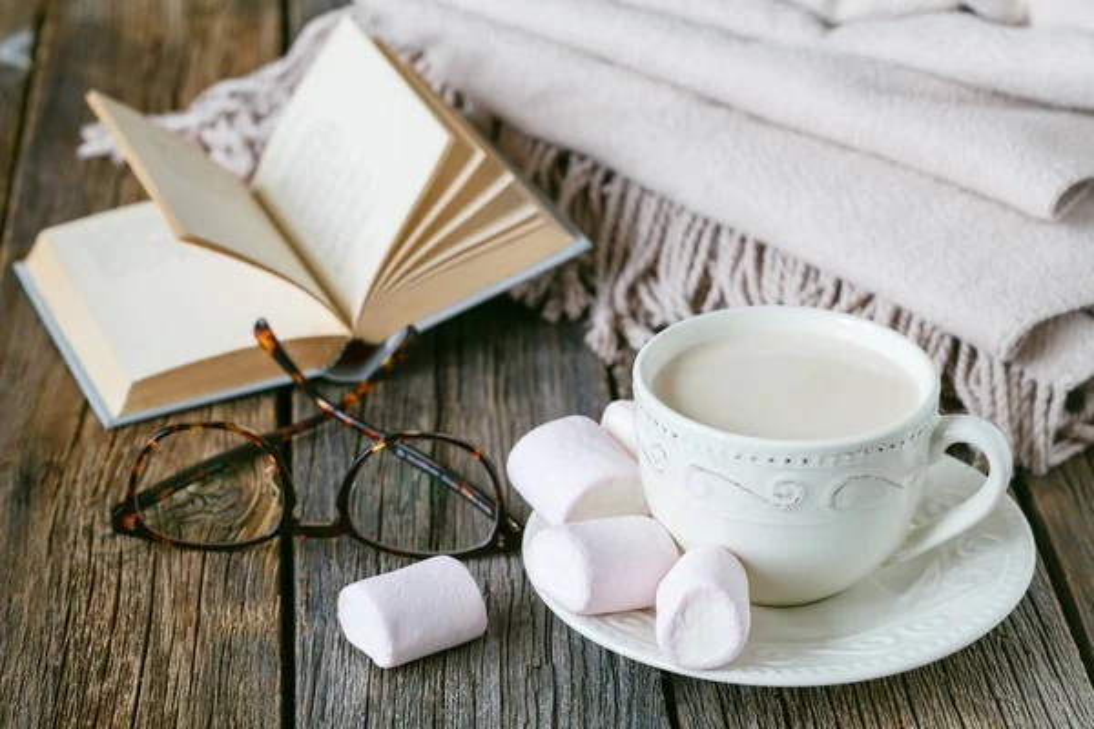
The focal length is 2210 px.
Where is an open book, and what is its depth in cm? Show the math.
Pixel: (285, 239)
Edge pixels: (50, 321), (509, 168)
Size in the image = √((509 − 50)² + (321 − 168)²) = 484 px
True size ≈ 18.3 cm
Depth = focal length × true size / size in the image = 2210 × 18.3 / 484 = 83.6 cm
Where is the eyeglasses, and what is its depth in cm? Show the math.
Pixel: (371, 489)
Edge pixels: (130, 478), (502, 492)
Size in the image = √((502 − 130)² + (492 − 478)²) = 372 px
True size ≈ 12.8 cm
Depth = focal length × true size / size in the image = 2210 × 12.8 / 372 = 76.0 cm
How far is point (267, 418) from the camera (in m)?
0.813
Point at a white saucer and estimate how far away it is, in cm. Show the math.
Pixel: (863, 611)
Edge pixels: (586, 636), (1034, 564)
Size in the image = √((1034 − 586)² + (636 − 564)²) = 454 px
True size ≈ 13.5 cm
Depth = focal length × true size / size in the image = 2210 × 13.5 / 454 = 65.7 cm
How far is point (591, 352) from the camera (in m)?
0.847
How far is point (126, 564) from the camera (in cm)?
72.8
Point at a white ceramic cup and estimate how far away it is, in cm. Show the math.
Pixel: (803, 482)
Edge pixels: (639, 445), (1000, 496)
Size in the image = √((1000 − 639)² + (496 − 445)²) = 365 px
True size ≈ 10.6 cm
Depth = focal length × true size / size in the image = 2210 × 10.6 / 365 = 64.2 cm
